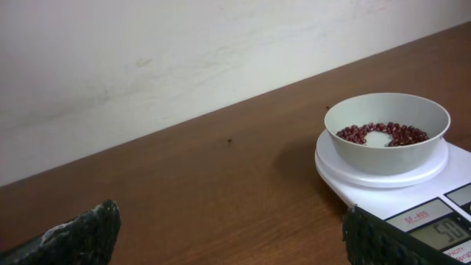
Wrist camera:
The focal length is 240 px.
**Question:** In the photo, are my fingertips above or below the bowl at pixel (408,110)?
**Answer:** Below

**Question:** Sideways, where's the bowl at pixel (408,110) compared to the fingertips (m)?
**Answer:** right 0.212

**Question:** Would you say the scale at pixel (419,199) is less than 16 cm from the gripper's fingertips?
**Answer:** Nope

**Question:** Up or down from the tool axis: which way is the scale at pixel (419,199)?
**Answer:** down

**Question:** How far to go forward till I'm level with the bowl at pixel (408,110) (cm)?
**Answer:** 20.4

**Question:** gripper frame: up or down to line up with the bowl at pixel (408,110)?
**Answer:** down

